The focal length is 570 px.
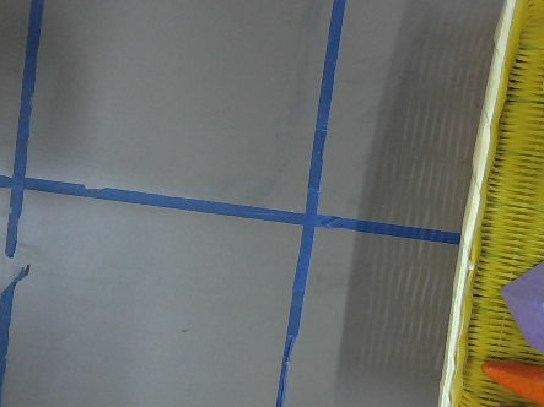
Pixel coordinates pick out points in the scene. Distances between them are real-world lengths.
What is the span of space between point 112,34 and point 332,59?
18.1 cm

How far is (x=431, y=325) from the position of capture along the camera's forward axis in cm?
49.4

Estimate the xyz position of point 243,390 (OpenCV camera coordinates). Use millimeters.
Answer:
(-25, 163, 493)

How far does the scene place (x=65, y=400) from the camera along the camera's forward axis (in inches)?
19.31

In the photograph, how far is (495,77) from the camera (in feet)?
1.36

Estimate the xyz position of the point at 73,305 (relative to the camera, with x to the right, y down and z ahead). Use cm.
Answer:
(-16.9, 8.7, 48.5)

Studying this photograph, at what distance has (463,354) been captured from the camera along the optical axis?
0.46m

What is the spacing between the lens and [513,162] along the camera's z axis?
0.48 m

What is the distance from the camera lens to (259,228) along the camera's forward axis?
1.586ft

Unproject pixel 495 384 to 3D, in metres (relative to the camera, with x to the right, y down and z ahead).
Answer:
(0.191, 0.155, 0.481)

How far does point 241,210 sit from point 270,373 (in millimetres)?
145

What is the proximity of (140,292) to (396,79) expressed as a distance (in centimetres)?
28.1

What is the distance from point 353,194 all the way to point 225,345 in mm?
170

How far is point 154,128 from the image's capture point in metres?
0.47

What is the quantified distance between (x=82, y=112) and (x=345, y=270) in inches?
10.10

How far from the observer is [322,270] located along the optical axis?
48.7 cm

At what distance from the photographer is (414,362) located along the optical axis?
1.626ft

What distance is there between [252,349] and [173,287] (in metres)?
0.09
